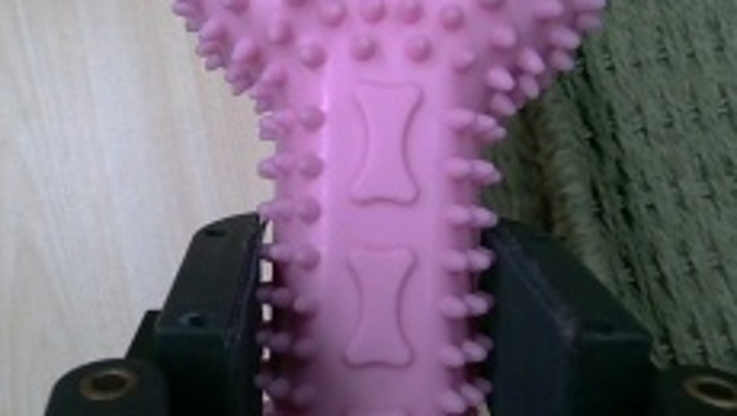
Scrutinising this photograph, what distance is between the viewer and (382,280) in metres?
0.077

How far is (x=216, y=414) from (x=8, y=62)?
0.836ft

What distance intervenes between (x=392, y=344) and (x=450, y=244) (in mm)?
13

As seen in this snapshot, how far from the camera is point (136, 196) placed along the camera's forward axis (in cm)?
25.9

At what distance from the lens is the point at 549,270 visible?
0.263 ft

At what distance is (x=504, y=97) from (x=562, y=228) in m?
0.171

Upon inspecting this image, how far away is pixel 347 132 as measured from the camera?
7.9 cm

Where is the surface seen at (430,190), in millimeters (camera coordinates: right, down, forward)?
(7, -2, 79)

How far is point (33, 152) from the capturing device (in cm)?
26.3

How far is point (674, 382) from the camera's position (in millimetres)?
67

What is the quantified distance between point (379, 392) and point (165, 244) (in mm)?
196

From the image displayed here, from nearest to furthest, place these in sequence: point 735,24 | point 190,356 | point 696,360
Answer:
point 190,356 → point 696,360 → point 735,24

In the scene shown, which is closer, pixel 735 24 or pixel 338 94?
pixel 338 94

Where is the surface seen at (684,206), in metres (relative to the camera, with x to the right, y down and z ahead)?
(0.108, 0.000, 0.251)

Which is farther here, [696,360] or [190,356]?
[696,360]

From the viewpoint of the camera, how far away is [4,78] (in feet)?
0.881

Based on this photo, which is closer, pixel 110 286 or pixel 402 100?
pixel 402 100

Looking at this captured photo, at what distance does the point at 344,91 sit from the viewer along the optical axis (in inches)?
3.14

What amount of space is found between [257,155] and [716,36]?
0.171 metres

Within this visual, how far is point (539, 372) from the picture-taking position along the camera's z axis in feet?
0.244

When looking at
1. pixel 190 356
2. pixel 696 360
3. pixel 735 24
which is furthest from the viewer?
pixel 735 24

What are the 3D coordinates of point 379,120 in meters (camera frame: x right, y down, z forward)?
(0.001, -0.010, 0.079)

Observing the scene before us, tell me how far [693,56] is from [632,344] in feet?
0.737
